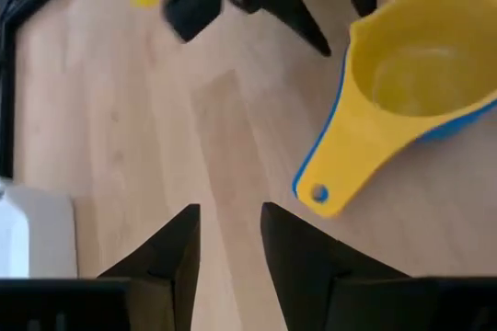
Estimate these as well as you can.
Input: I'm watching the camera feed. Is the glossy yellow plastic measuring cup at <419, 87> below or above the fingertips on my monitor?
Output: The glossy yellow plastic measuring cup at <419, 87> appears above the fingertips in the camera image.
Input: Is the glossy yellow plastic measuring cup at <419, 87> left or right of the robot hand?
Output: Right, as far as I can tell.
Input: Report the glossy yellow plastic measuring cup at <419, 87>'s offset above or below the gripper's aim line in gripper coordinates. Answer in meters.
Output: It's 0.040 meters up.
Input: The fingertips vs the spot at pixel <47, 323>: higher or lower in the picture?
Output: In the picture, the fingertips appear higher than the spot at pixel <47, 323>.
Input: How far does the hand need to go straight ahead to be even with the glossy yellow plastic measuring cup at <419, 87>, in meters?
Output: Roughly 0.097 meters ahead of the tips.
